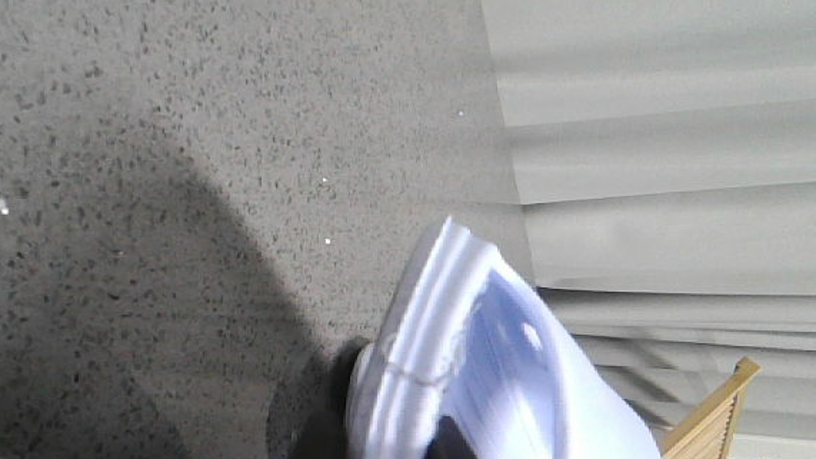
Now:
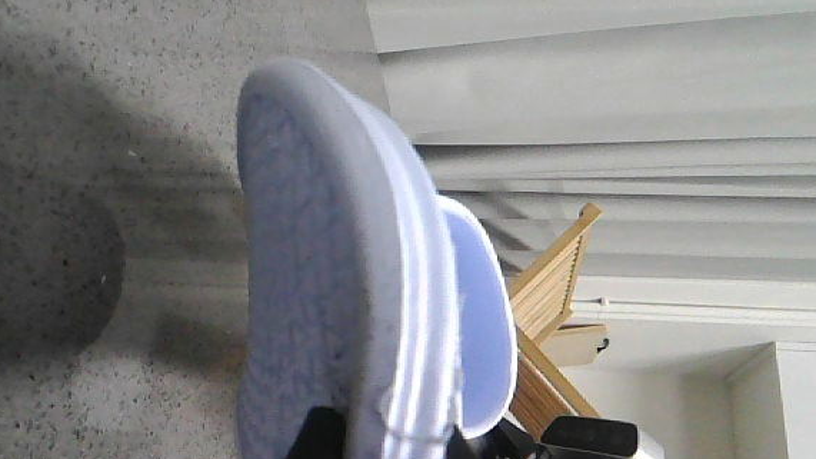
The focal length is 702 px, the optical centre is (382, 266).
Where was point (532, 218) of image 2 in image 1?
[680, 368]
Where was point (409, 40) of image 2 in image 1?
[553, 194]
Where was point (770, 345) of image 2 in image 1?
out of view
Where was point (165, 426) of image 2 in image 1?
out of view
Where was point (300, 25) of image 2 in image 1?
[458, 188]
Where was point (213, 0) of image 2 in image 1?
[391, 176]
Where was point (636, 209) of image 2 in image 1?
[799, 365]
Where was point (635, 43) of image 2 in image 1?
[791, 199]
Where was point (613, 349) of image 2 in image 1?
out of view
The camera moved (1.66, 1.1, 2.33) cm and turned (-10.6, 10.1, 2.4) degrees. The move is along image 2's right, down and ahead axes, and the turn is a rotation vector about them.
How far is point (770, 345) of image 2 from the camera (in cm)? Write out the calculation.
In image 1: out of view, so can't triangulate
Depth ≈ 163.0 cm
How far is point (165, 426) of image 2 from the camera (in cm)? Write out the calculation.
In image 1: out of view, so can't triangulate
Depth ≈ 31.8 cm
